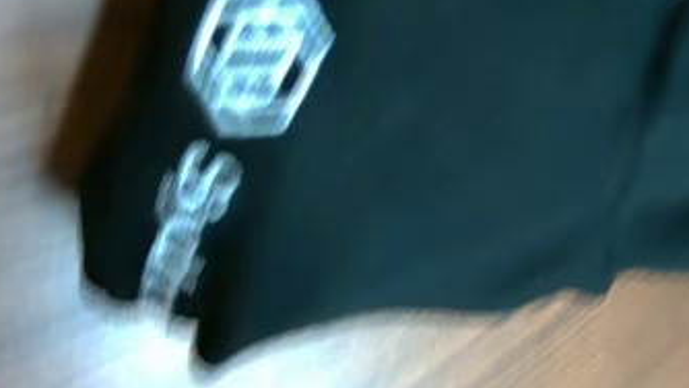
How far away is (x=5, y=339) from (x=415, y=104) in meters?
0.118

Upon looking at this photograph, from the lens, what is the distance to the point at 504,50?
0.582 feet

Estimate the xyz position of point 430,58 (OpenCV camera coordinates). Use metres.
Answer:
(0.022, -0.034, 0.168)

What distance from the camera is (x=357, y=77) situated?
6.32 inches

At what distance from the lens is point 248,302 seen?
17.0cm

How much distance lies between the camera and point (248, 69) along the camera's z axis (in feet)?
0.492

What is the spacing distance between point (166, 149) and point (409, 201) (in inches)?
2.43

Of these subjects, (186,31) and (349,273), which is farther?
(349,273)

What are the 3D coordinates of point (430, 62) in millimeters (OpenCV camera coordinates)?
(22, -33, 168)

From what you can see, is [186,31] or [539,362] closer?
[186,31]

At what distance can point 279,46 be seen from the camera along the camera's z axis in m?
0.150

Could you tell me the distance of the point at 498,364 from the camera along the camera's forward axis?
28.1 centimetres

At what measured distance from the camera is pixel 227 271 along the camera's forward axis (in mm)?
168

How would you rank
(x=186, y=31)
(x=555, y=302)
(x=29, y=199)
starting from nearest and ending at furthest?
(x=186, y=31), (x=29, y=199), (x=555, y=302)

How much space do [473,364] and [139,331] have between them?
0.136 metres

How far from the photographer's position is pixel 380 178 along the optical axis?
174 millimetres

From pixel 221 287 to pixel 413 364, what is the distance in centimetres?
11.1

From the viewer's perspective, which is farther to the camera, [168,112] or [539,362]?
[539,362]

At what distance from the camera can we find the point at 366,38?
0.517 ft

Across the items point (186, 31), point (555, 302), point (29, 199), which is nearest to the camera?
point (186, 31)

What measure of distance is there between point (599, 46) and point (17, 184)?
6.18 inches

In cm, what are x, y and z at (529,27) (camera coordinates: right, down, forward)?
(5.1, -4.6, 17.9)

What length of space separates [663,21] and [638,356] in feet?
0.658
